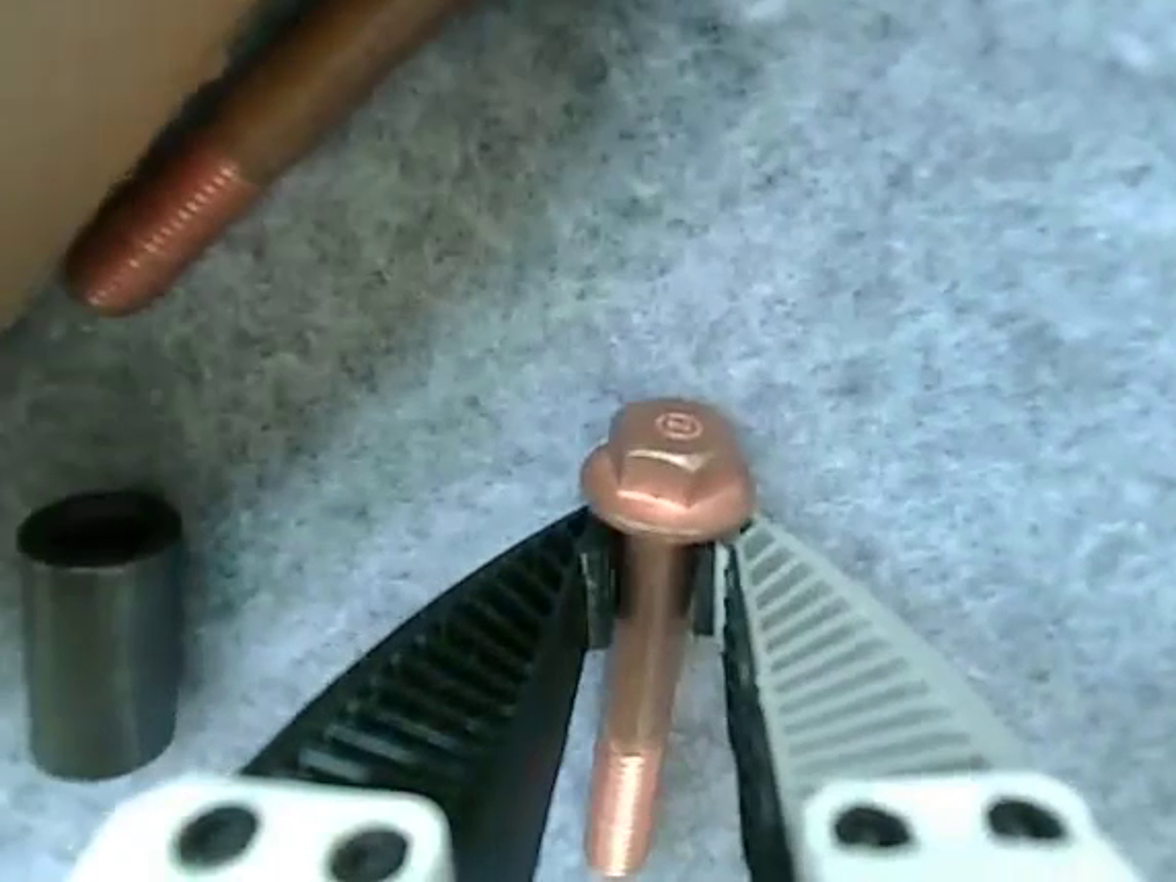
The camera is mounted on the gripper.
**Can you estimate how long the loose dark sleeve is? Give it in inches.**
1.4 inches.

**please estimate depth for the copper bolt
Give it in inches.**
4.4 inches.

